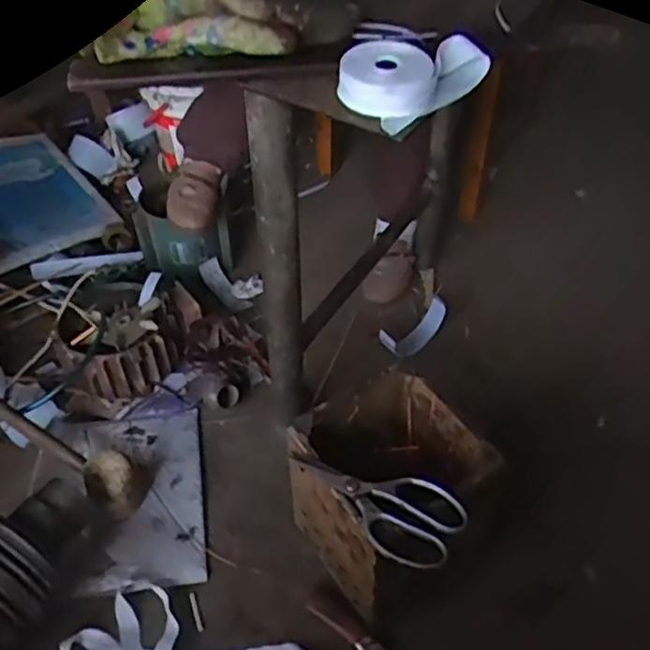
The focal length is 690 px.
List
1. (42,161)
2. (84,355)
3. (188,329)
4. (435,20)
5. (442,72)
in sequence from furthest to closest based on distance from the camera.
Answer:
(42,161) > (188,329) > (84,355) > (435,20) > (442,72)

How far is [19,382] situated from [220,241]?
17.16 inches

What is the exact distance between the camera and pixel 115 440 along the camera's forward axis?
1.089 meters

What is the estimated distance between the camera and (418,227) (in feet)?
4.290

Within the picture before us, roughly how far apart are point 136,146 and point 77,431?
0.807 metres

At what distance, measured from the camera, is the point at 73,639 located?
0.882 m

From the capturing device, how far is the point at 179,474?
3.437 feet

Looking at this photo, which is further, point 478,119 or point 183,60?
point 478,119

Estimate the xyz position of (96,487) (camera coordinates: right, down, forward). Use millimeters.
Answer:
(-306, 217, 926)

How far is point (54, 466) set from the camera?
3.308 feet

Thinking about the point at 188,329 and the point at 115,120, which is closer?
the point at 188,329

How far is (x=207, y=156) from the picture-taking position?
124.4 centimetres

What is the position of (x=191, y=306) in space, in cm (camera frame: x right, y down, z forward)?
(-23.5, -3.2, 122.0)

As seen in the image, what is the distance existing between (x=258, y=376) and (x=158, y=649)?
47.0 cm

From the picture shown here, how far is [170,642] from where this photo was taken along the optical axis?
0.867 m

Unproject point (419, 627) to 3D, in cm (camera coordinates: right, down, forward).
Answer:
(11.5, 37.0, 85.1)

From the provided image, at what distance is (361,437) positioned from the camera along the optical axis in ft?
2.927

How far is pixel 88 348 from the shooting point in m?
1.101

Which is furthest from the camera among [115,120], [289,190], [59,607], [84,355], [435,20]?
[115,120]

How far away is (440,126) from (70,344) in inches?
27.58

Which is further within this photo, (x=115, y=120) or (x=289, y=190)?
(x=115, y=120)

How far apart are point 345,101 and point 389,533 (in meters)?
0.425

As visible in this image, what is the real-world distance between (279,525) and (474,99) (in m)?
0.743
